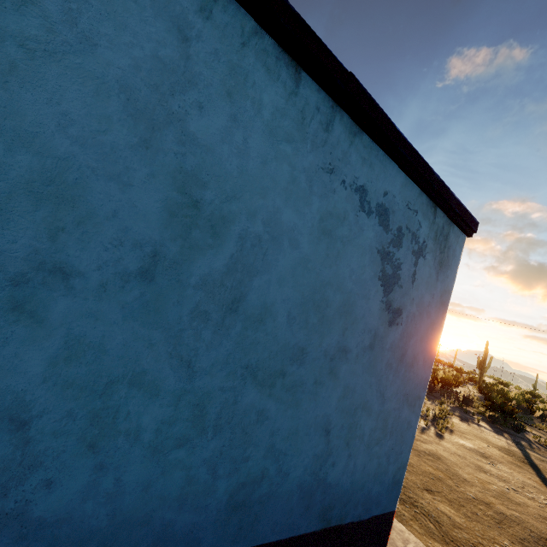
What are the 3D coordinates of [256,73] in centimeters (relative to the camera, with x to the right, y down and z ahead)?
(-13, -152, 207)

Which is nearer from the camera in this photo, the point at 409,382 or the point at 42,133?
the point at 42,133

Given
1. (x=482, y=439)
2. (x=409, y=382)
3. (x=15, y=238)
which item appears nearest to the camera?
(x=15, y=238)

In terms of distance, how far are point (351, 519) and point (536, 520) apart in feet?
23.1

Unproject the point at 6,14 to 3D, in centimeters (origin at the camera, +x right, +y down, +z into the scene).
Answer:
(-130, -127, 133)

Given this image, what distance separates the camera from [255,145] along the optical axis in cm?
212

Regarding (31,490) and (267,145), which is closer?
(31,490)

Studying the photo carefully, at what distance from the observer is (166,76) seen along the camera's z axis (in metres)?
1.74

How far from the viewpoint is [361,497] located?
3.26 m

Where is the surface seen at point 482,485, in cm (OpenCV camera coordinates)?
(584, 594, 764)

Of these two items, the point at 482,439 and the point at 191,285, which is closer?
the point at 191,285

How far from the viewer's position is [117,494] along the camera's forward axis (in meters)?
1.79

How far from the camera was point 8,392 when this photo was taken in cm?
145

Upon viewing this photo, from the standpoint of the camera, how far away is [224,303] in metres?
2.09

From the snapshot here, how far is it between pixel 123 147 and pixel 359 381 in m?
3.05

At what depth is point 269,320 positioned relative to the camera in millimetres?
2326

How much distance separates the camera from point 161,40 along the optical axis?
5.60ft

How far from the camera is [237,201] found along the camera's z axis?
207cm

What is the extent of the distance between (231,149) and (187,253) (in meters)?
0.83

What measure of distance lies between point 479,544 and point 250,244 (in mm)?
6987

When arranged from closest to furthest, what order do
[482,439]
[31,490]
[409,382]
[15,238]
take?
[15,238] < [31,490] < [409,382] < [482,439]

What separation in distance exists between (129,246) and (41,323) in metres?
0.62

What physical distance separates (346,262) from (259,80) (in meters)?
1.75
